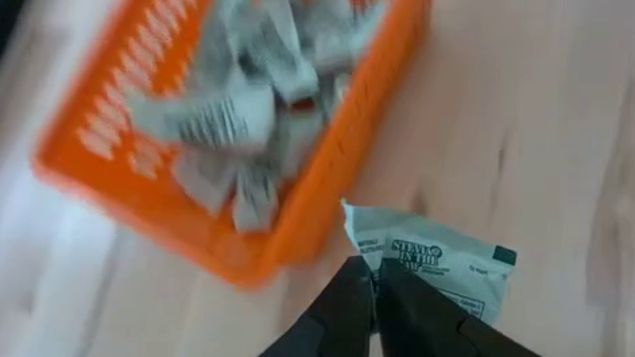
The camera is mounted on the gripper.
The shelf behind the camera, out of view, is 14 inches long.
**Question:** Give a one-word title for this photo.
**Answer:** Packets

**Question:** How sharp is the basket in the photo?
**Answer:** Blurry and out of focus

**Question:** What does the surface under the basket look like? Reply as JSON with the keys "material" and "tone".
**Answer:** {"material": "wood", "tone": "light"}

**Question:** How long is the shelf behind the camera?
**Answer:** 14 inches

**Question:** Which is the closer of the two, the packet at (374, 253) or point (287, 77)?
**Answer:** packet at (374, 253)

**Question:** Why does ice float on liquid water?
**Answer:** Ice floats because it is less dense than liquid water.

